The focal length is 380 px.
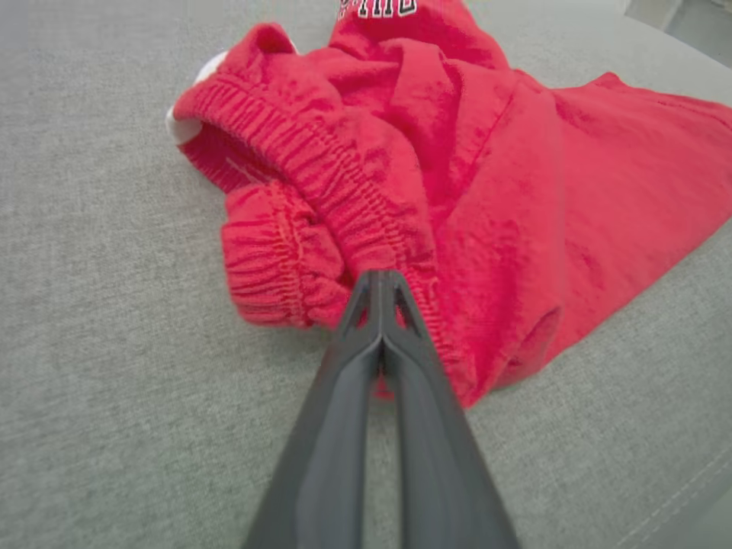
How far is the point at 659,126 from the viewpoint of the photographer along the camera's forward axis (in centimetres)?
21.1

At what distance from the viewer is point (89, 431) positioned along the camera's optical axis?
101 millimetres

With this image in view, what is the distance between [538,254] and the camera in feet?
0.387

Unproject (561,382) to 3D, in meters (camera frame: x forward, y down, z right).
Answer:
(0.138, 0.040, 0.073)

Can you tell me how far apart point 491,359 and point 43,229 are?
158 mm

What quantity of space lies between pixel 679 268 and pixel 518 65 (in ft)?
0.601

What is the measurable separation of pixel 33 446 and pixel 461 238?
13.8cm

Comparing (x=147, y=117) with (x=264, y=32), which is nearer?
(x=264, y=32)

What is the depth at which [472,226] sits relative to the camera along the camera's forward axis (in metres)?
0.127

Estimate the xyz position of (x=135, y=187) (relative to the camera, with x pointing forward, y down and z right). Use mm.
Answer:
(144, -34, -91)

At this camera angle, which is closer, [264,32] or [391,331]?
[391,331]

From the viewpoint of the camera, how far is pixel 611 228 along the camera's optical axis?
170 mm

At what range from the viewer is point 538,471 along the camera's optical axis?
123 mm

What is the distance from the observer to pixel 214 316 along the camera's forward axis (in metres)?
0.123

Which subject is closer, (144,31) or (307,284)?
(307,284)

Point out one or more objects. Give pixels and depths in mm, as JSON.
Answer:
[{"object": "elastic waistband", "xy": [309, 161], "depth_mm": 109}]

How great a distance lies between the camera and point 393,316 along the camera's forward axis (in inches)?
3.32

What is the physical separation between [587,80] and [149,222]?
1.040 feet
